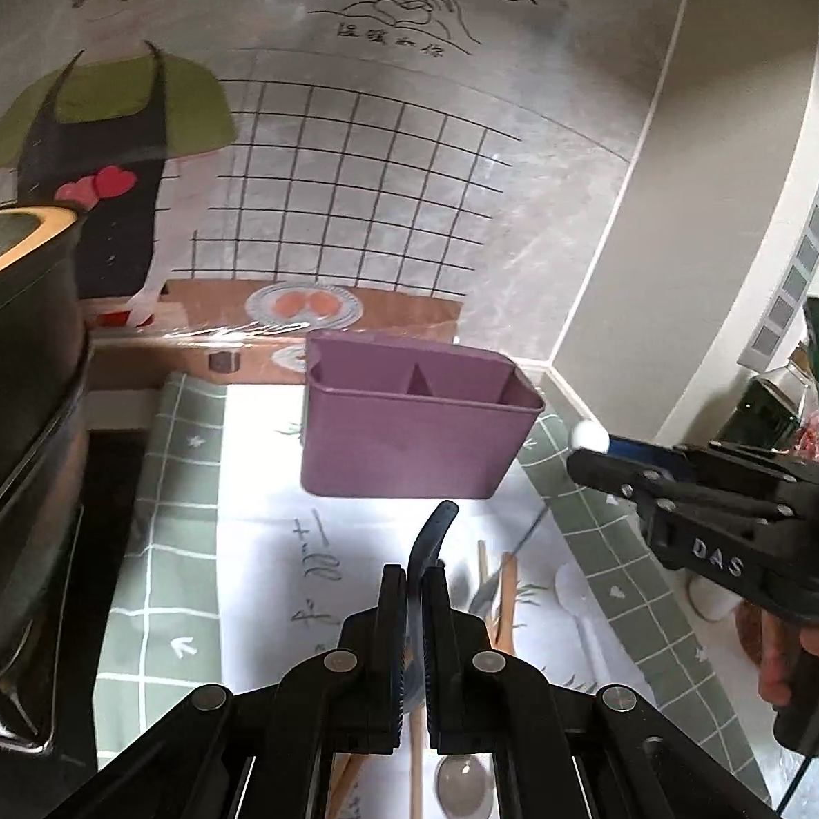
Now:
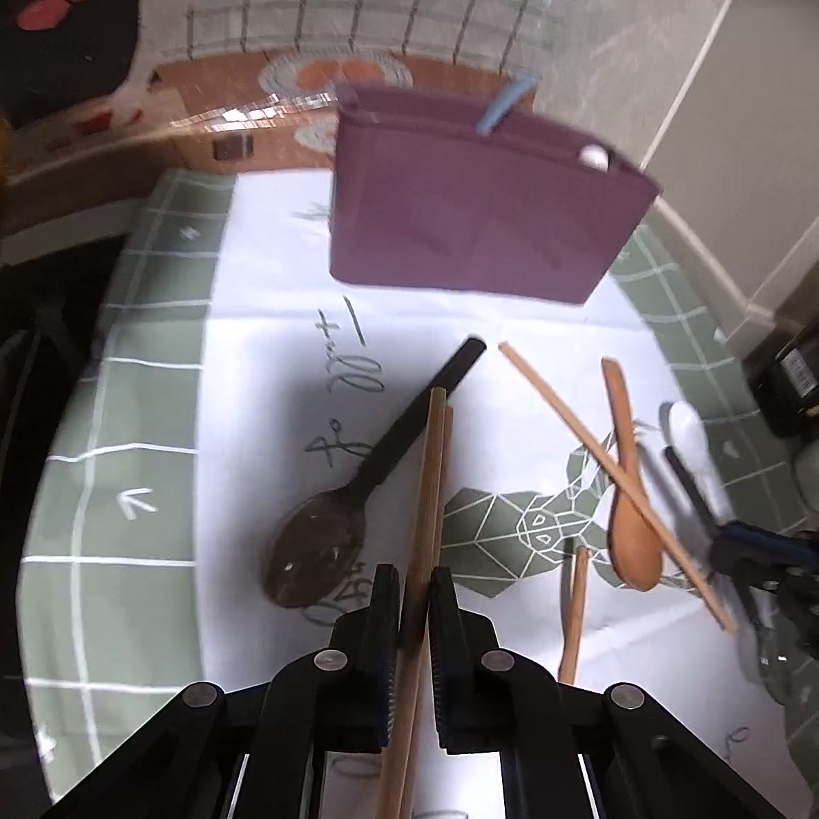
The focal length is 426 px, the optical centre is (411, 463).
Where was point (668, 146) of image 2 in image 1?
[574, 334]
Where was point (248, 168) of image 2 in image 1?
[236, 380]
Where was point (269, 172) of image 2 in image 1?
[252, 385]
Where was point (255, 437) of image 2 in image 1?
[258, 609]
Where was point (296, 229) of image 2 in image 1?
[276, 443]
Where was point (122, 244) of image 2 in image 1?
[144, 445]
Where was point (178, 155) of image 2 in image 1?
[181, 361]
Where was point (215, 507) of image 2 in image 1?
[235, 656]
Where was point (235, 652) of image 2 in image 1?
hidden
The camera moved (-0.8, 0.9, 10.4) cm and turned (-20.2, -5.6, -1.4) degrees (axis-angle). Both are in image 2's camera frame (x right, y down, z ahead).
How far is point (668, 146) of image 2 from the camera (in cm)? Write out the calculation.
Match in image 1: (574, 334)
Lens distortion: too large to triangulate
Depth by eye ≈ 27.7 cm
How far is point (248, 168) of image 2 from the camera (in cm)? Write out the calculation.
Match in image 1: (236, 380)
Lens distortion: too large to triangulate
Depth by eye ≈ 26.7 cm
